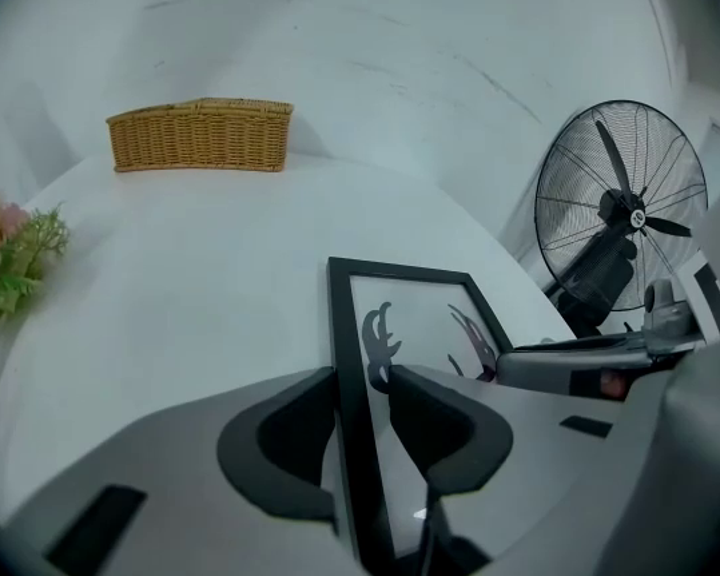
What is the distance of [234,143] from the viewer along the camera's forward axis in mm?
217

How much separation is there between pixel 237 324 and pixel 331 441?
0.091 metres

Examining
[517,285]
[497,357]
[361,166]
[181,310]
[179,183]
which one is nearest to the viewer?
[181,310]

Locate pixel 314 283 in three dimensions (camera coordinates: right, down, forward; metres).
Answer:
(-0.035, -0.003, 0.152)

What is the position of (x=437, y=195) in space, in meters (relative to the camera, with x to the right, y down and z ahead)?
(0.175, -0.205, 0.409)

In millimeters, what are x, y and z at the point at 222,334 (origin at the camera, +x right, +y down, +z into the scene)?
(-82, 29, 107)

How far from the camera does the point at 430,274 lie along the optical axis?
0.182 m

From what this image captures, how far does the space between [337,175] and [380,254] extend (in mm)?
210

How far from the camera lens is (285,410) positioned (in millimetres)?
68

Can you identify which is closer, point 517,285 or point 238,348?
point 238,348

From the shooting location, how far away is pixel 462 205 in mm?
555

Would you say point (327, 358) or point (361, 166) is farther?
point (361, 166)

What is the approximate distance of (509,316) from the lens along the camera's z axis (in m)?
0.196

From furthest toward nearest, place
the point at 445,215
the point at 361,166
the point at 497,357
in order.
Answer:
the point at 361,166 > the point at 445,215 > the point at 497,357

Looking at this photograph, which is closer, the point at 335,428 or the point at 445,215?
the point at 335,428

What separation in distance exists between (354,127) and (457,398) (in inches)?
18.50

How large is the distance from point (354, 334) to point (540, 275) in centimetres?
152.8

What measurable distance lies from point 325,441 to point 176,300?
12.9cm

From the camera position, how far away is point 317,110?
1.000 feet

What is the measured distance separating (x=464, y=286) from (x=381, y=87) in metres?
0.410

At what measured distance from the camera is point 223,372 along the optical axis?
0.315 ft

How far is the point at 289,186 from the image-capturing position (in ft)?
0.814

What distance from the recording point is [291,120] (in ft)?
1.016
